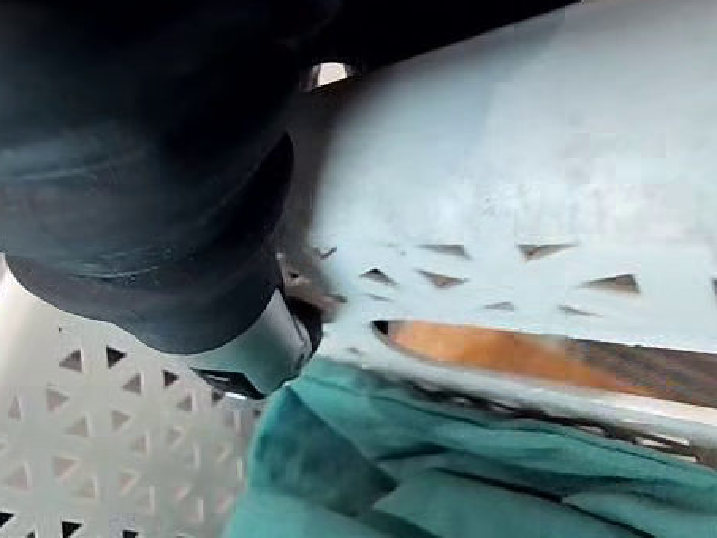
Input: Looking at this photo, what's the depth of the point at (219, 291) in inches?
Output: 2.6 inches
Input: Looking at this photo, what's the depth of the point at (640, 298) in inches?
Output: 2.7 inches
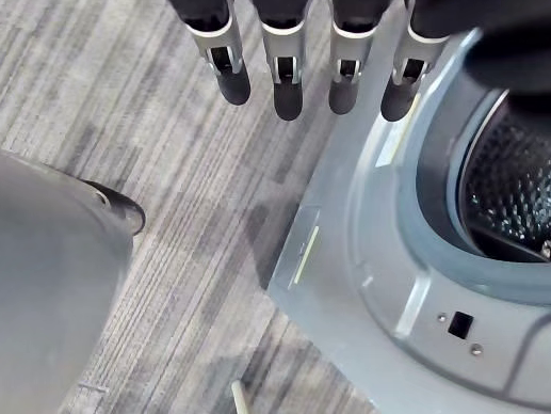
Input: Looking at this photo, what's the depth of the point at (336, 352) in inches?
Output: 12.0 inches
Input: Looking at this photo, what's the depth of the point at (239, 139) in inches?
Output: 23.2 inches
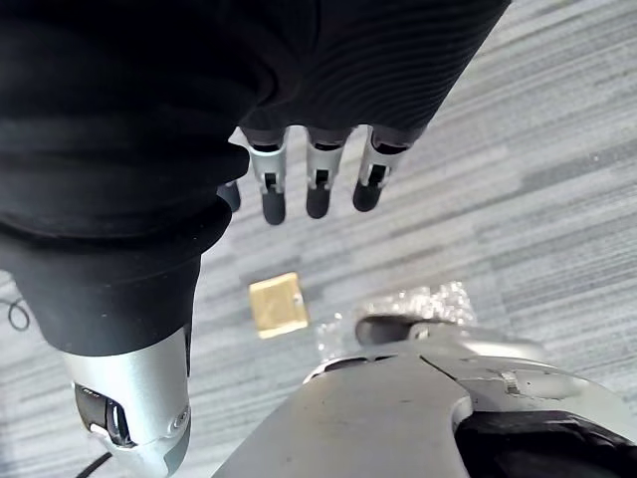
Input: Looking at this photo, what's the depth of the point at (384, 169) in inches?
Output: 5.7 inches
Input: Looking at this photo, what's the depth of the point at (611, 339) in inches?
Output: 19.6 inches
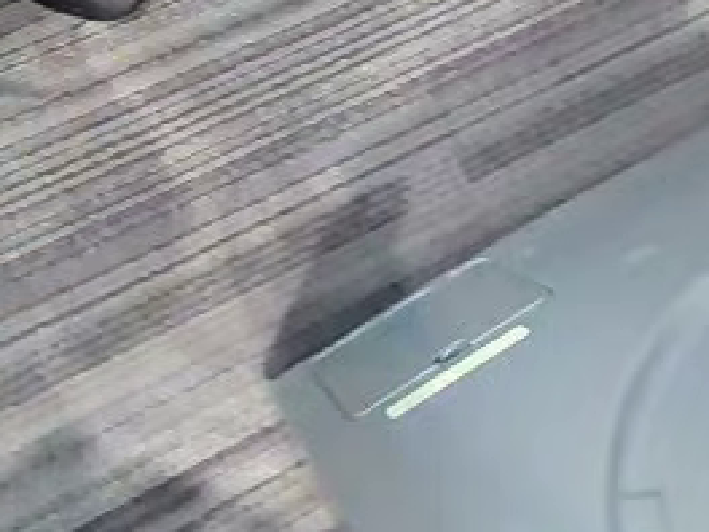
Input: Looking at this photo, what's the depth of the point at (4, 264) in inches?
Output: 20.3 inches
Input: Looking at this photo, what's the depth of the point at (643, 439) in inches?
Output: 13.2 inches
